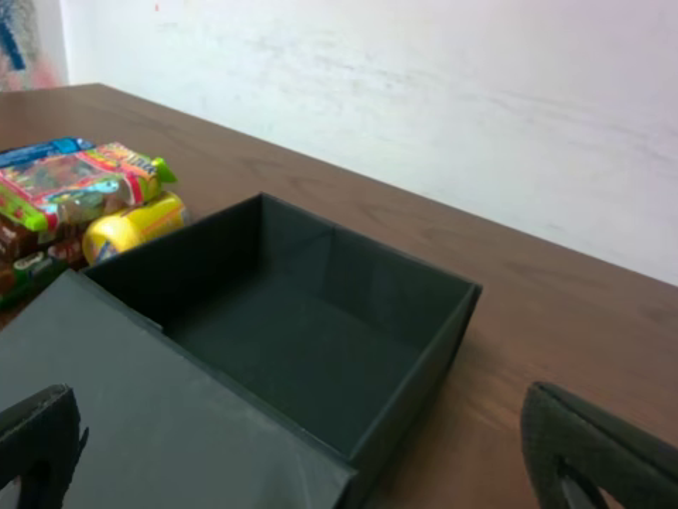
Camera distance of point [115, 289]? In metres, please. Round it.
That's 0.30 m.

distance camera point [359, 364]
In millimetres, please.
Somewhere near 357 mm.

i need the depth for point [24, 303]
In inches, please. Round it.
Looks like 14 in.

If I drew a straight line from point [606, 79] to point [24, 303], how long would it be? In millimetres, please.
Estimated: 630 mm.

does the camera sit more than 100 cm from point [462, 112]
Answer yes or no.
no

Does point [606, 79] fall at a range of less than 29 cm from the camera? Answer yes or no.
no

